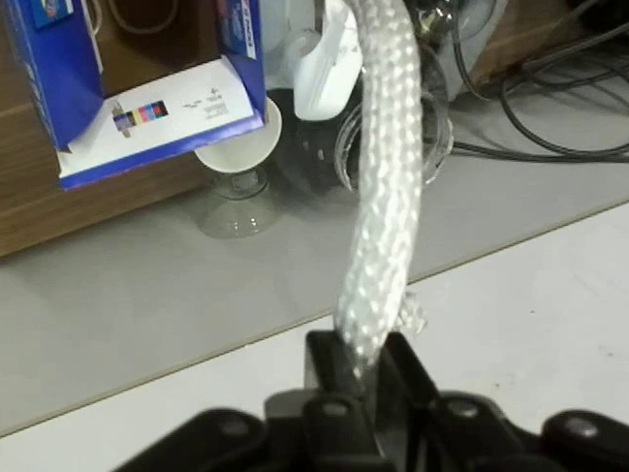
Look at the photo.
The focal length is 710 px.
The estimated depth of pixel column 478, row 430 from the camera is twelve centimetres.
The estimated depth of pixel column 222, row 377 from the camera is sixty-four centimetres.
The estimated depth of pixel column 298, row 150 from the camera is seventy-seven centimetres.
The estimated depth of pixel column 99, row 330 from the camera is seventy centimetres.
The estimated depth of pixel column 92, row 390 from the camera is sixty-four centimetres.
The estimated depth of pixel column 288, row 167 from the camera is seventy-nine centimetres.
